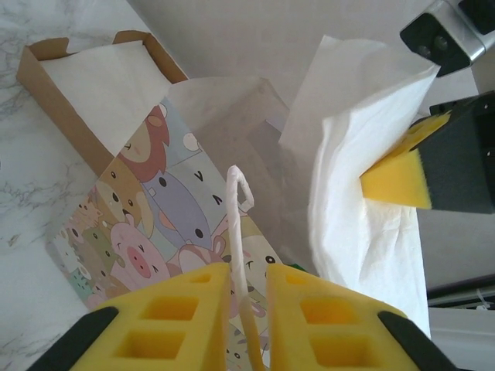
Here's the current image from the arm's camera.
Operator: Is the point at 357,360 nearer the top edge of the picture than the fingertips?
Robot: No.
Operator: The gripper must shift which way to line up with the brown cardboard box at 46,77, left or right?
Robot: Left.
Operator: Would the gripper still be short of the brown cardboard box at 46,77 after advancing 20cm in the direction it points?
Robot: Yes.
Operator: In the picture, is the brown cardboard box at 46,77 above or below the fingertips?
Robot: Above.
